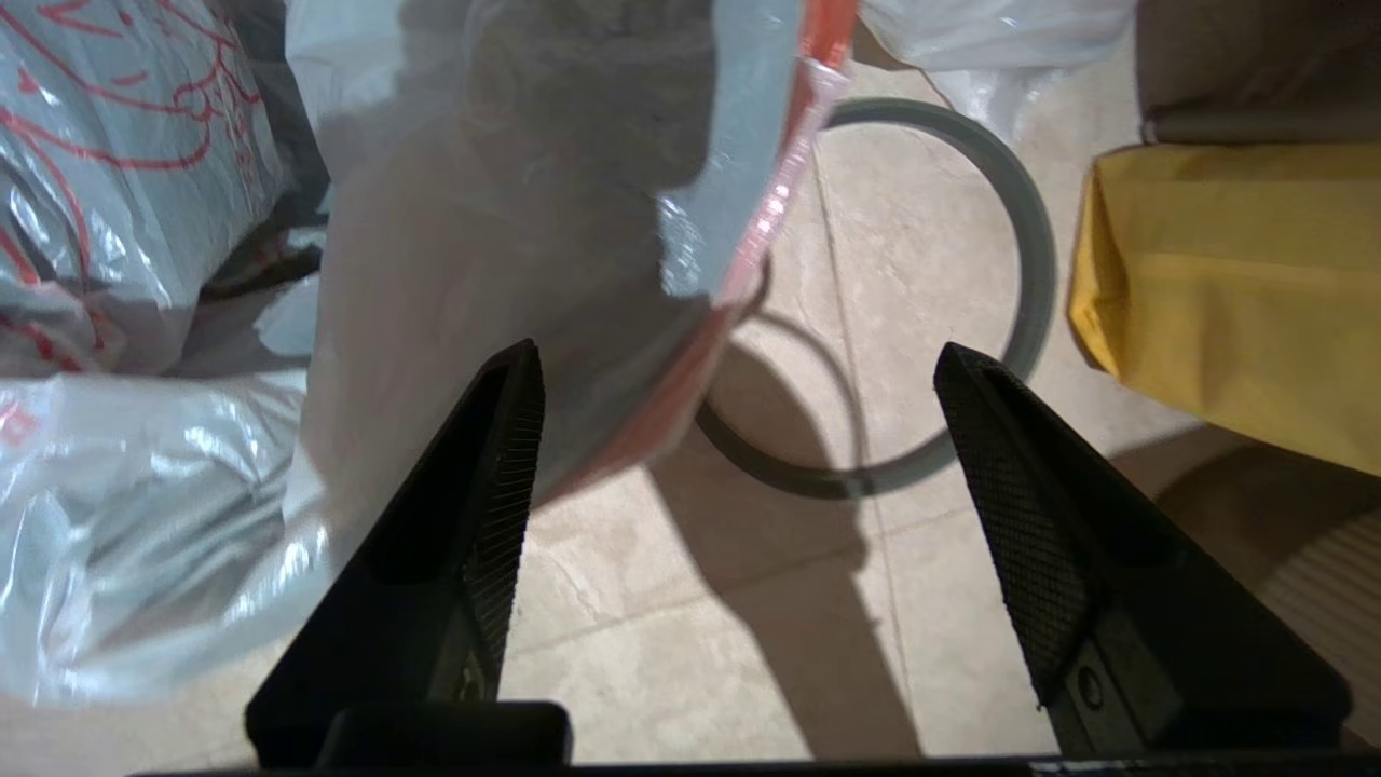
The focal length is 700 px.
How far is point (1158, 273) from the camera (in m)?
0.398
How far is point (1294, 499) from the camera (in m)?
0.469
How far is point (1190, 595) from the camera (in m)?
0.073
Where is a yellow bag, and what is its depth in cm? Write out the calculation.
Position in the image: (1225, 292)
Opposite edges: (1224, 147), (1224, 425)
Size in the image = 425 − 147 = 278 px
Physical size ≈ 15.6 cm
Depth = focal length × physical size / size in the image = 700 × 15.6 / 278 = 39.3 cm
